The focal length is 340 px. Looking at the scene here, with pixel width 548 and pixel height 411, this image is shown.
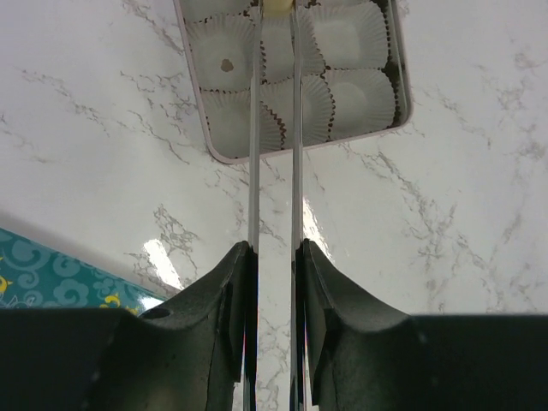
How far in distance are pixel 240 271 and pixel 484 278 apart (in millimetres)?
393

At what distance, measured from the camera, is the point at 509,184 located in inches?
15.37

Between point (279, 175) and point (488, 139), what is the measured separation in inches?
9.70

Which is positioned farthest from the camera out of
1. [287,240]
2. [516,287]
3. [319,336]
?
[516,287]

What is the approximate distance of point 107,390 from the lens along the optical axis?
0.032 m

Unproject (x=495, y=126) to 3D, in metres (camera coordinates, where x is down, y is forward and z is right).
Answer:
(-0.092, 0.378, 0.247)

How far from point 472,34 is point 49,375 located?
45.1 centimetres

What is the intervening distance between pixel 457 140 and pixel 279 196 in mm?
211

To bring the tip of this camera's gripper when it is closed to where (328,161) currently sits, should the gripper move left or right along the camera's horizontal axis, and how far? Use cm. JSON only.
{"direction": "right", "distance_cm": 5.2}

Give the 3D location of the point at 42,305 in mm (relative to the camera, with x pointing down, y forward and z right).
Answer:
(87, 294, -209)

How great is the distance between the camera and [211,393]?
7.1 cm

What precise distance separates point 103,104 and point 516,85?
17.22 inches

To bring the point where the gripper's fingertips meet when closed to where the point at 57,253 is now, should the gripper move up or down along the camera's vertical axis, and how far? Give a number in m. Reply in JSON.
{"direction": "down", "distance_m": 0.023}

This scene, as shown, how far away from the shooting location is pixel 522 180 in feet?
1.292

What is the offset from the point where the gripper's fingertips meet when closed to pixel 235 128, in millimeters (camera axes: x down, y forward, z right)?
(-86, 140, -36)

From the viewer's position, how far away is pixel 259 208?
1.078 ft

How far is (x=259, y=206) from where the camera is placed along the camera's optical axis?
328mm

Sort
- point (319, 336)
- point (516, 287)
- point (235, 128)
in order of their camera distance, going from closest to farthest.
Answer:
1. point (319, 336)
2. point (235, 128)
3. point (516, 287)

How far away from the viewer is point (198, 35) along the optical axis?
0.898 feet

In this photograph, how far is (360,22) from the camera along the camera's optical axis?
31.3 cm

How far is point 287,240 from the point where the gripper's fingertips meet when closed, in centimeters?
19.2

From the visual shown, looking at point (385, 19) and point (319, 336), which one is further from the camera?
point (385, 19)

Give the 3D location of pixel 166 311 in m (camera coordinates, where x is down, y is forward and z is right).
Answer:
(0.023, 0.074, -0.025)

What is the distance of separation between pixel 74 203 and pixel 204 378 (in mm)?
289

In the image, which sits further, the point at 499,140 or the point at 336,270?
the point at 499,140

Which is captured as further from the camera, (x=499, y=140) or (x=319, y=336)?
(x=499, y=140)

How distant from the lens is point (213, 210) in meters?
0.322
